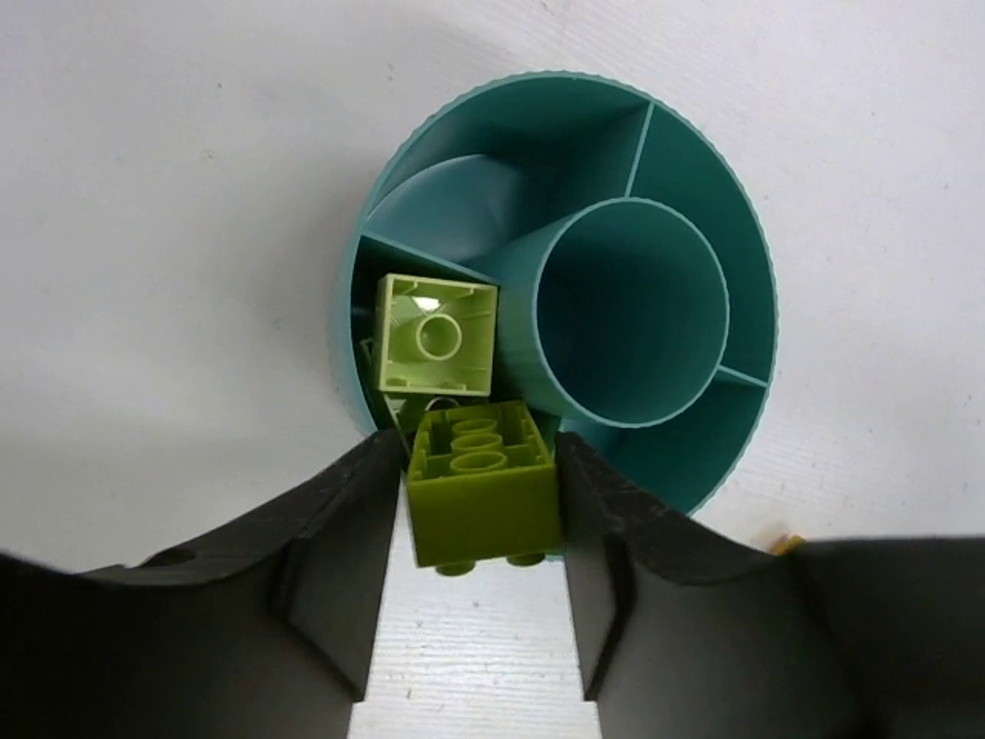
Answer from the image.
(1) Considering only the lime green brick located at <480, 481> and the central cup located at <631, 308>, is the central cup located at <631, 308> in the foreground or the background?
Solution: The background.
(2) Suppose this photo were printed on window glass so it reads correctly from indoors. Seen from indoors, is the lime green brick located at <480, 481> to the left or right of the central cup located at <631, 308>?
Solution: Left.
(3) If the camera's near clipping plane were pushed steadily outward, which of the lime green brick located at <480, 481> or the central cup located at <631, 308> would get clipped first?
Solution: The lime green brick.
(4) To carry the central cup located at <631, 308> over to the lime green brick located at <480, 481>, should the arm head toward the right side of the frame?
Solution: No.
